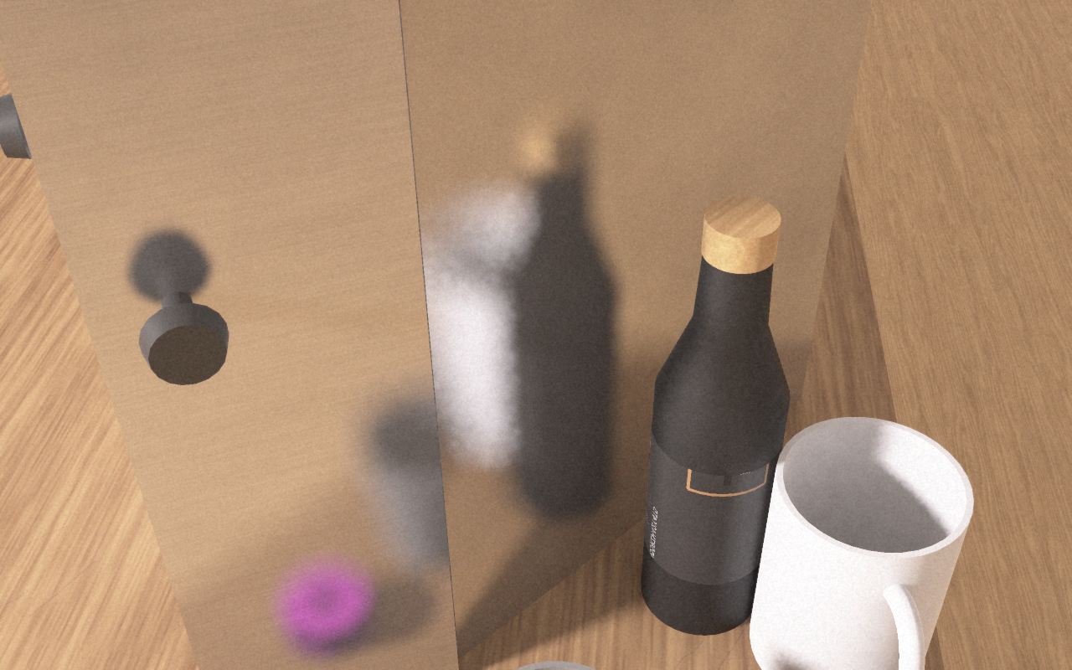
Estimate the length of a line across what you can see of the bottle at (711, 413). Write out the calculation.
Real size ≈ 5.8 cm
Edges: (653, 404), (785, 426)
Size in the image = √((785 − 653)² + (426 − 404)²) = 134 px
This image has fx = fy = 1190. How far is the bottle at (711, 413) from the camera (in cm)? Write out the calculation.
Depth = focal length × real size / size in the image = 1190 × 5.8 / 134 = 51.5 cm
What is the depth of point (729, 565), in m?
0.56
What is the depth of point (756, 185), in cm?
57.2
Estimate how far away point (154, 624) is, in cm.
60.5
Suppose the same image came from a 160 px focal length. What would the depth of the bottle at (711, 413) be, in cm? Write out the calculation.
Depth = focal length × real size / size in the image = 160 × 5.8 / 134 = 6.9 cm
